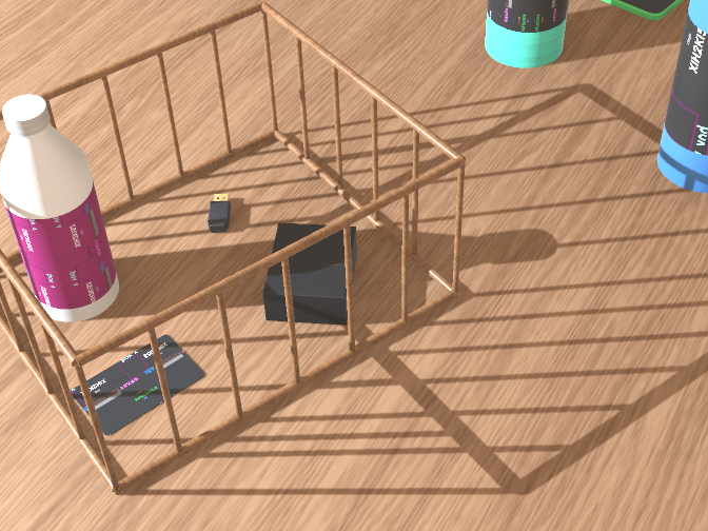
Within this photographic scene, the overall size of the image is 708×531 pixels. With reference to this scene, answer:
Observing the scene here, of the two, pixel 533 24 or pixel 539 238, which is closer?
pixel 539 238

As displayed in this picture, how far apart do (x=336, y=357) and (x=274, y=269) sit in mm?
87

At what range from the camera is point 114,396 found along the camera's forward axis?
0.824m

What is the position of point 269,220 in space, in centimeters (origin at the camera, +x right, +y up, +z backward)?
(-7.1, 3.8, -95.3)

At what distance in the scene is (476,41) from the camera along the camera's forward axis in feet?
3.698

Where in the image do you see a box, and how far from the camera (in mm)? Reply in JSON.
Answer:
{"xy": [310, 277], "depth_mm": 860}

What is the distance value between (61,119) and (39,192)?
292mm

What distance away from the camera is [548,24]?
1.062m

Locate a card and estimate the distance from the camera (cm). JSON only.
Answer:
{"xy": [137, 385], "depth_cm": 83.1}

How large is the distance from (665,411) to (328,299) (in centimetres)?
25.5

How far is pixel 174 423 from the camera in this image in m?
0.757

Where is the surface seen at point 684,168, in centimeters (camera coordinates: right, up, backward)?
(27.6, 8.1, -95.3)

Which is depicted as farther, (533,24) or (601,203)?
(533,24)

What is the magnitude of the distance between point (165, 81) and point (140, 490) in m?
0.336

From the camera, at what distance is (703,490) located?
75.6 centimetres

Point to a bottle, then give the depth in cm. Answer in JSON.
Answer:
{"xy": [55, 215], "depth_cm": 80.0}

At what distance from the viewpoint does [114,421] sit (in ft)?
2.650

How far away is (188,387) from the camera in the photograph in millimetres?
829

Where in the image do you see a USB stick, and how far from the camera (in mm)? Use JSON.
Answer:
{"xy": [219, 214], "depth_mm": 945}

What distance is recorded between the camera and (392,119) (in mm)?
1044
